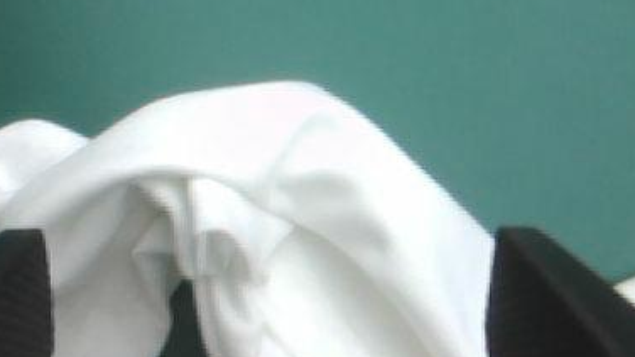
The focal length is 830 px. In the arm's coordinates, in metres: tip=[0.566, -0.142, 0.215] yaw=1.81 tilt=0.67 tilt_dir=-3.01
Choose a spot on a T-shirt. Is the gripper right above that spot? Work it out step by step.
T-shirt: pixel (293, 161)
Going straight down, the gripper lands at: (246, 306)
Gap right in the image ~ 0.013 m
Gap up in the image ~ 0.037 m
Image right, in the arm's axes = (cos(yaw), sin(yaw)) = (cos(1.81), sin(1.81)) = (-0.237, 0.972)
Image up, in the arm's axes = (-sin(yaw), cos(yaw)) = (-0.972, -0.237)
Move = gap right * image right + gap up * image up = 0.013 * (-0.237, 0.972) + 0.037 * (-0.972, -0.237) = (-0.039, 0.004) m
Target = tip + move = (0.566, -0.142) + (-0.039, 0.004) = (0.527, -0.138) m
Length of the move = sqrt((-0.039)**2 + 0.004**2) = 0.039 m
Lined up (within 0.02 m)? 0.039 >= 0.02, so no
